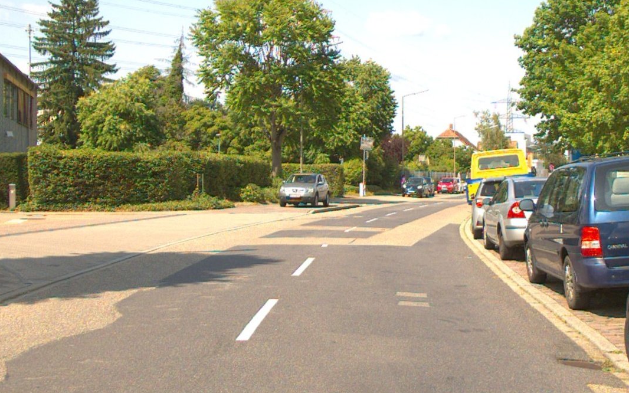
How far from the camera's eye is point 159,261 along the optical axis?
16.5 metres

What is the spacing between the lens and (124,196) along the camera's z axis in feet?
131

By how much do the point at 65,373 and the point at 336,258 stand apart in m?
9.73

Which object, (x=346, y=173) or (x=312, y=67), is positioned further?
(x=346, y=173)

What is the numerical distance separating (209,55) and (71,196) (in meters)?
18.3

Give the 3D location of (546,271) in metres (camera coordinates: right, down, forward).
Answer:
(3.48, 1.08, 14.24)

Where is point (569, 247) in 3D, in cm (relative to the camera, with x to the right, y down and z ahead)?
(300, 57, 1116)

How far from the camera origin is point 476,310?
10853 millimetres

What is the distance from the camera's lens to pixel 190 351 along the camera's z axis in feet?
26.3

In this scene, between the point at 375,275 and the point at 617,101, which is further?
the point at 617,101

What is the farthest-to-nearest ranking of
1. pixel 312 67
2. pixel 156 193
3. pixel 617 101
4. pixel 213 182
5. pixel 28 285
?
pixel 312 67 → pixel 213 182 → pixel 156 193 → pixel 617 101 → pixel 28 285

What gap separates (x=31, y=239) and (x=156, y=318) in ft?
40.8

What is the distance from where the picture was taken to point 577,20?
4866cm

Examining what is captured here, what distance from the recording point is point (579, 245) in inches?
423

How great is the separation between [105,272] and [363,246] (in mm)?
6170

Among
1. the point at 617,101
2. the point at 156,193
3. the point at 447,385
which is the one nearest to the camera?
the point at 447,385

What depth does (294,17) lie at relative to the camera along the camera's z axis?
53.7m

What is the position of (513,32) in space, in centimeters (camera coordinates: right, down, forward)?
(1101, -861, 5226)

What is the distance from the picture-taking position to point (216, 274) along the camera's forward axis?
14.1 meters

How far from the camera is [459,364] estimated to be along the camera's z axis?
7.79 meters

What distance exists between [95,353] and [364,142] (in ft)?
213

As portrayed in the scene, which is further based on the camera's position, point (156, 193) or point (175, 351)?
point (156, 193)

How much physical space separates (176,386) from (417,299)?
211 inches
